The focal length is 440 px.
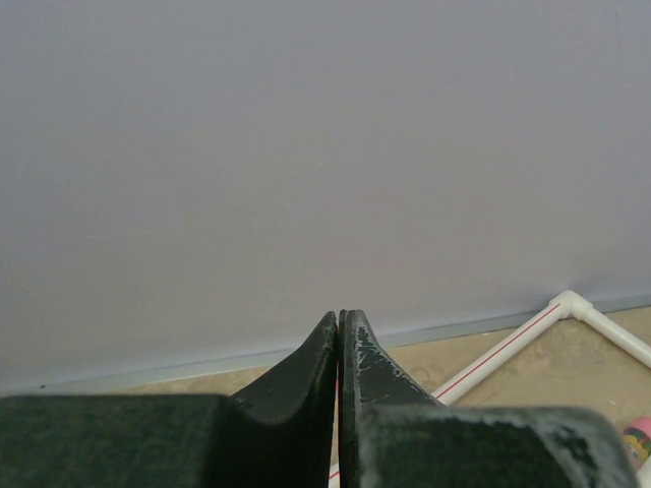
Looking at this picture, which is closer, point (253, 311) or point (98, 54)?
point (98, 54)

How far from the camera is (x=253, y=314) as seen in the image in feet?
1.893

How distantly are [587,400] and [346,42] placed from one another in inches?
20.78

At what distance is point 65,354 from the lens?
571mm

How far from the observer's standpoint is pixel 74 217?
0.452 m

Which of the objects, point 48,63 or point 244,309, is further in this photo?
point 244,309

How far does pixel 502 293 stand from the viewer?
2.082 ft

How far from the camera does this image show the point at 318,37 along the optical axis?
0.375 m

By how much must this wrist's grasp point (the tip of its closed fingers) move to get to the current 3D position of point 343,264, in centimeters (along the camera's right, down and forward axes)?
(1.6, 0.0, 39.9)

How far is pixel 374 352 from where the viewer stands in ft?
0.339

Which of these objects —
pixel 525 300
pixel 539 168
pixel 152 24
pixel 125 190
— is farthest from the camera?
pixel 525 300

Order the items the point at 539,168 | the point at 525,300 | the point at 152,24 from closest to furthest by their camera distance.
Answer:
the point at 152,24
the point at 539,168
the point at 525,300

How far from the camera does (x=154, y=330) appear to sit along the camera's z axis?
56.9 centimetres

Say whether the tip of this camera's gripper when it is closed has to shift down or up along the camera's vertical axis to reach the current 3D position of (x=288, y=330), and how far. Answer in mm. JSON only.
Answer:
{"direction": "down", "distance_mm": 93}

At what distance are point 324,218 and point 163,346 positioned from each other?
0.281 metres

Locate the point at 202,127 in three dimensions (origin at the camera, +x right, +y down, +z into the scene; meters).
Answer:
(-0.110, -0.106, 0.412)

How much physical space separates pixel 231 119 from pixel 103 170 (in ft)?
0.422

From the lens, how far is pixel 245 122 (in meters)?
0.415

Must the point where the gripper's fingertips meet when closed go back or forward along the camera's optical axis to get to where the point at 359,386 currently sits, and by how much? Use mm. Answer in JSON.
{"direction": "back", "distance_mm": 65}

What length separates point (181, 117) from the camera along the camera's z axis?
0.404m

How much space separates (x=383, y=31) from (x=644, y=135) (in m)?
0.357

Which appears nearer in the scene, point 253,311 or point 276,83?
point 276,83

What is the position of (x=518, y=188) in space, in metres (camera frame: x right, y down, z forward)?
(0.235, -0.068, 0.511)

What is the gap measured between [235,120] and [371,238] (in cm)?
20.9

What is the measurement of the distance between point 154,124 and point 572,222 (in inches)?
20.42

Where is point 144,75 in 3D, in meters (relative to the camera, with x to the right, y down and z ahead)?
(-0.149, -0.140, 0.379)

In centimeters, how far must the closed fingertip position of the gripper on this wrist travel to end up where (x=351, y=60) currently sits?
31.0
